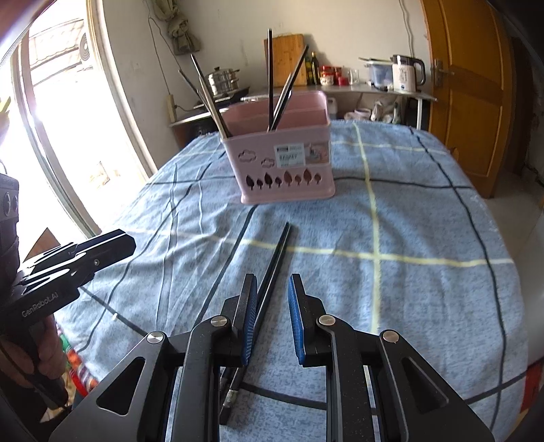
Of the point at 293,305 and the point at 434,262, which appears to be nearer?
the point at 293,305

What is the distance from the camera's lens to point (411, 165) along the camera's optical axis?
0.313m

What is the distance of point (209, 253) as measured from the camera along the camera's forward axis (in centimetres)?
26.0

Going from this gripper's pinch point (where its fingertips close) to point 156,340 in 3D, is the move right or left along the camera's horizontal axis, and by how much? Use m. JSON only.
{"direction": "left", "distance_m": 0.043}

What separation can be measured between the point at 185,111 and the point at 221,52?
60.5cm

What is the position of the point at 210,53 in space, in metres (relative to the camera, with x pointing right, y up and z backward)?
(-0.510, 1.489, -1.263)

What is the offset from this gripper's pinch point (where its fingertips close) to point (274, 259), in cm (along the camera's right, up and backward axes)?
(0.4, 0.1, -10.5)

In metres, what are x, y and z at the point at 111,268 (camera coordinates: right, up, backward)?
(-0.271, -0.068, -0.276)

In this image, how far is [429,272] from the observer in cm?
17.1

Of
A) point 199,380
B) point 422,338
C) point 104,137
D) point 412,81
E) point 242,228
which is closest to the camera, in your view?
point 199,380

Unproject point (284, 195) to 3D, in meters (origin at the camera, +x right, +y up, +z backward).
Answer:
(0.020, 0.049, -0.307)

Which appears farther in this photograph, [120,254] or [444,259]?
[444,259]

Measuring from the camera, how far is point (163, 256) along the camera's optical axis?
0.272 m

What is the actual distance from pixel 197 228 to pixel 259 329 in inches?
7.21

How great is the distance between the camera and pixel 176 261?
261 mm

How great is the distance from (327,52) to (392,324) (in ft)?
5.536

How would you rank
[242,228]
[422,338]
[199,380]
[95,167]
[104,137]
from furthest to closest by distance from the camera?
1. [95,167]
2. [104,137]
3. [242,228]
4. [422,338]
5. [199,380]

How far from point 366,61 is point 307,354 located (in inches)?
60.64

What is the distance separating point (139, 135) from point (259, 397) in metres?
1.591

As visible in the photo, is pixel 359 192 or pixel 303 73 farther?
pixel 303 73

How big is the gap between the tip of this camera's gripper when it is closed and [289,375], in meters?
0.088

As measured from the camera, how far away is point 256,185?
11.95 inches

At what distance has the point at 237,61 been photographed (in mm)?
1300

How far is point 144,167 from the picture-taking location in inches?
52.33

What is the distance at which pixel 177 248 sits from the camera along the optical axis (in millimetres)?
280

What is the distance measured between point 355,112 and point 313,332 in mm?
1630

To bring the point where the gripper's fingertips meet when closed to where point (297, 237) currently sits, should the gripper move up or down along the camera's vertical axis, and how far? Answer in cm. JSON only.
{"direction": "up", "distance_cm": 2.5}
